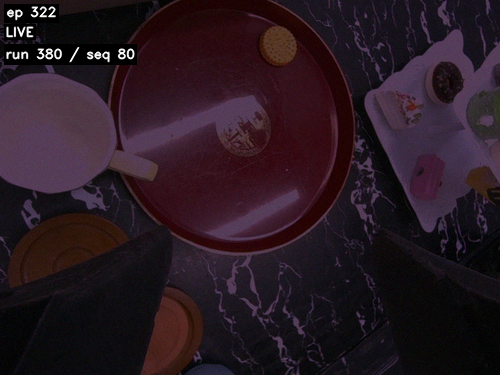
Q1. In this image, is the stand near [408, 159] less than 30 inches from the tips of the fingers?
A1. yes

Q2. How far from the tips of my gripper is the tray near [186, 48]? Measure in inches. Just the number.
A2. 12.0

